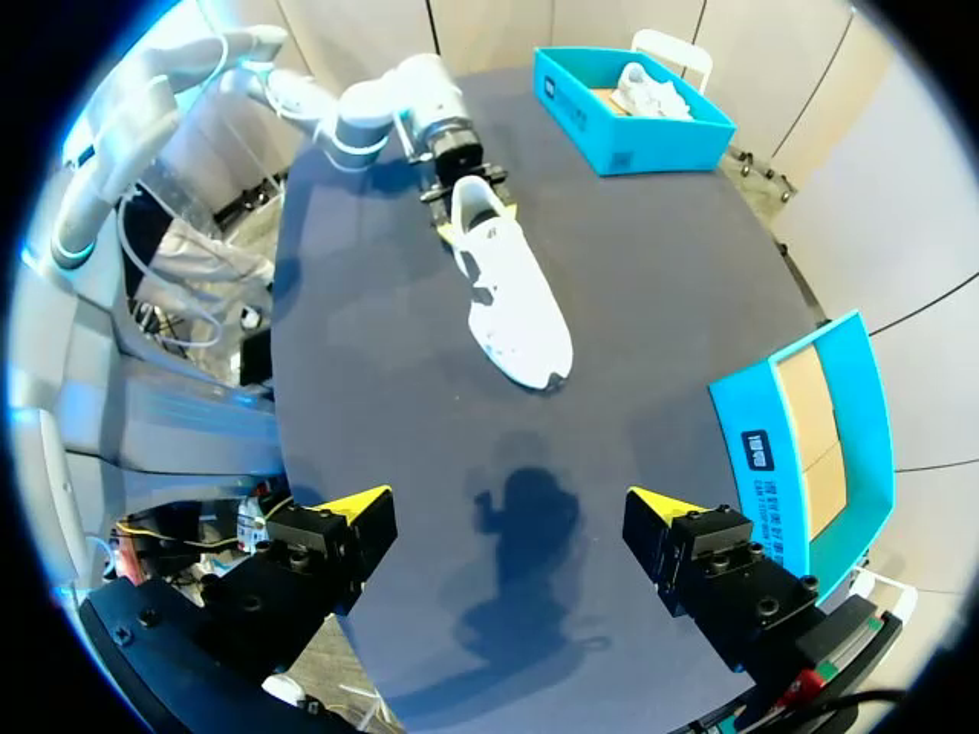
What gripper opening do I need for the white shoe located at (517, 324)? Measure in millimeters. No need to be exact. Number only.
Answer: 90
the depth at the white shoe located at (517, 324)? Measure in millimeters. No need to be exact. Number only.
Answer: 361
